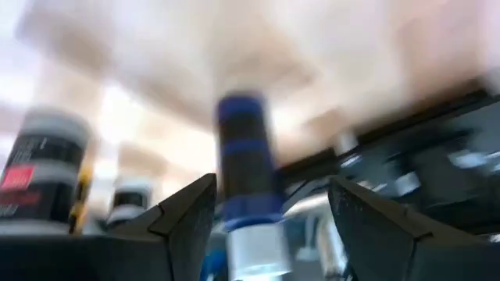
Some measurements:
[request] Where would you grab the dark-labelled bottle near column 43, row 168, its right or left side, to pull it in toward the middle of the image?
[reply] right
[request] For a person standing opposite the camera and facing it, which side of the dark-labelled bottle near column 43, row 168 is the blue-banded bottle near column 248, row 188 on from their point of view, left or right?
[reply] left
